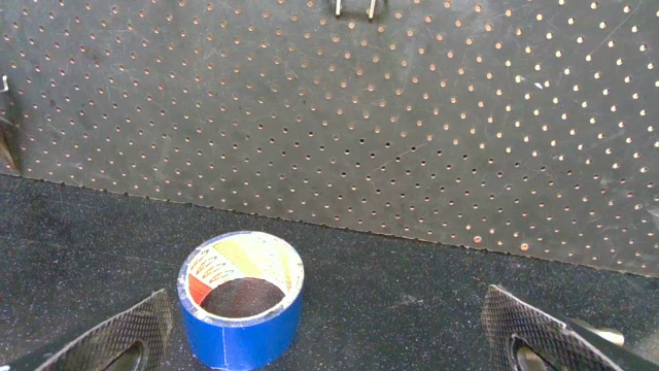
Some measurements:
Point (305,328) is zero centimetres above the table.
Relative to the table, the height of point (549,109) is sixteen centimetres.
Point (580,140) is thirteen centimetres above the table.
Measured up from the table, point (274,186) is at four centimetres.
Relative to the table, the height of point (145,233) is zero centimetres.
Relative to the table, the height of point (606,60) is twenty centimetres.
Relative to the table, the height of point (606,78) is nineteen centimetres.
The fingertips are fifteen centimetres off the table.
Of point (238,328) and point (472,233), point (238,328) is higher.
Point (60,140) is six centimetres above the table.
